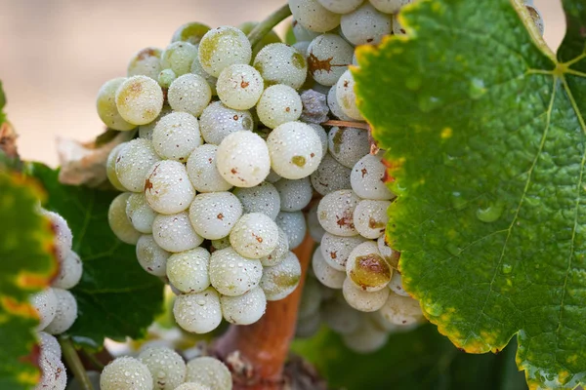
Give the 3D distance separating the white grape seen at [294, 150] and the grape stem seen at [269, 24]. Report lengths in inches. Roughly 1.6 in.
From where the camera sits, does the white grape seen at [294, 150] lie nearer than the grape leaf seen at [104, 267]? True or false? true
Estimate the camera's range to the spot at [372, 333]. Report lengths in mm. 356 mm or so.
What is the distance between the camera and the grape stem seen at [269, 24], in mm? I'd estimate 272 mm.
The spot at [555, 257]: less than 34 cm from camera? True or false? true
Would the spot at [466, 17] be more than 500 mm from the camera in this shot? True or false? false
